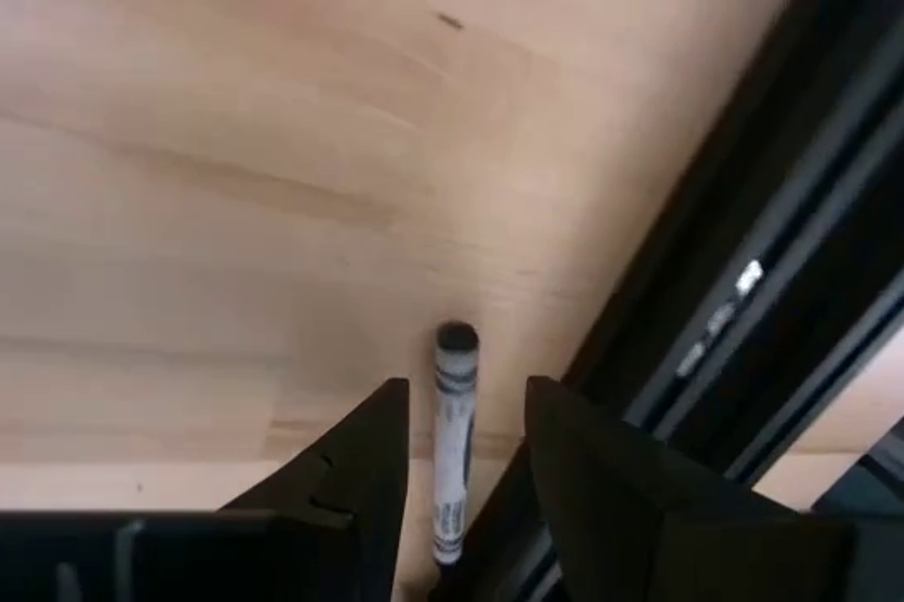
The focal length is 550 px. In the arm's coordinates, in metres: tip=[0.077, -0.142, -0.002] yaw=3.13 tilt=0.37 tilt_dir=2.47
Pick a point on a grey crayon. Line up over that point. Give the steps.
Grey crayon: at (453, 440)
Spot straight below the gripper: (466, 381)
Gap right in the picture ≈ -0.002 m
Gap up in the picture ≈ -0.016 m
Picture right, in the arm's axes = (cos(yaw), sin(yaw)) = (cos(3.13), sin(3.13)) = (-1.000, 0.012)
Picture up, in the arm's axes = (-sin(yaw), cos(yaw)) = (-0.012, -1.000)
Move = gap right * picture right + gap up * picture up = -0.002 * (-1.000, 0.012) + (-0.016) * (-0.012, -1.000) = (0.002, 0.016) m
Target = tip + move = (0.077, -0.142) + (0.002, 0.016) = (0.079, -0.126) m
Distance to move = sqrt(0.002^2 + 0.016^2) = 0.016 m
Lined up before the move (within 0.02 m)? 0.016 < 0.02, so yes
